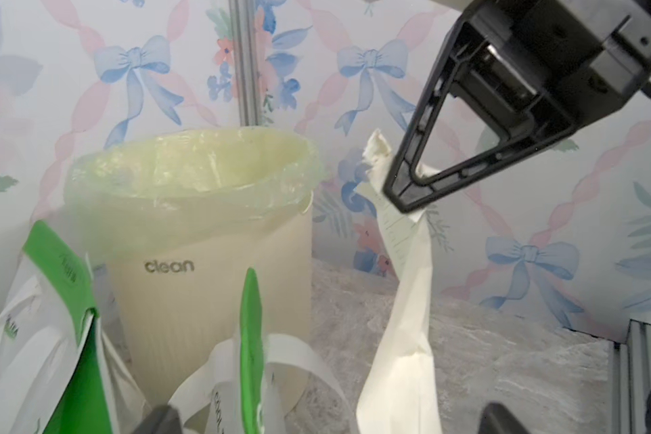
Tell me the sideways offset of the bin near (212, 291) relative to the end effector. 11.8 centimeters left
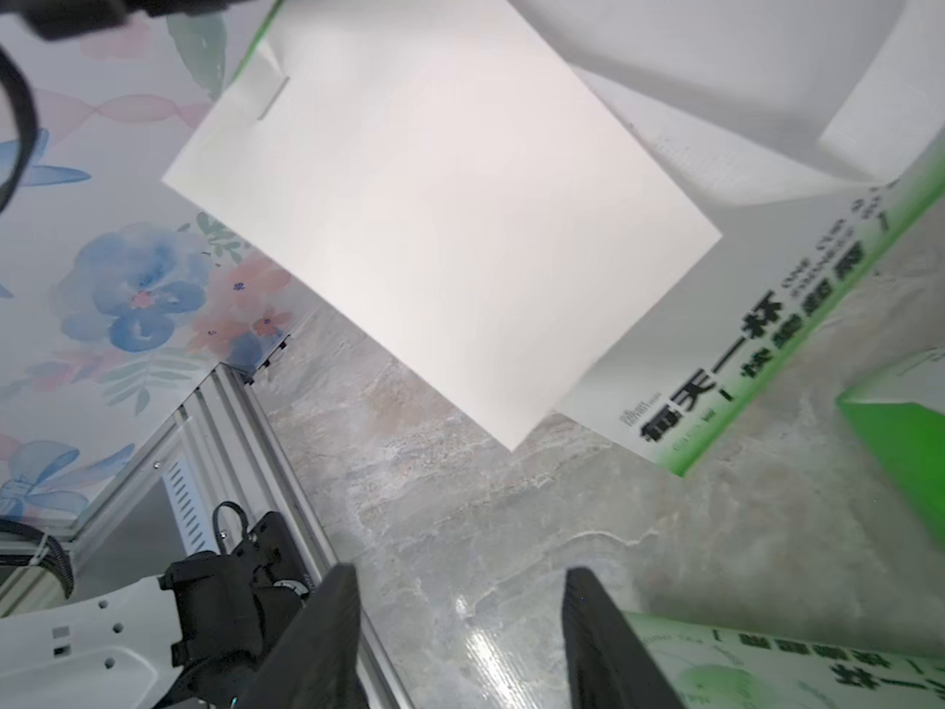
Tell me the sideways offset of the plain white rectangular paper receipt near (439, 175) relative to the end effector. 1.1 centimeters left
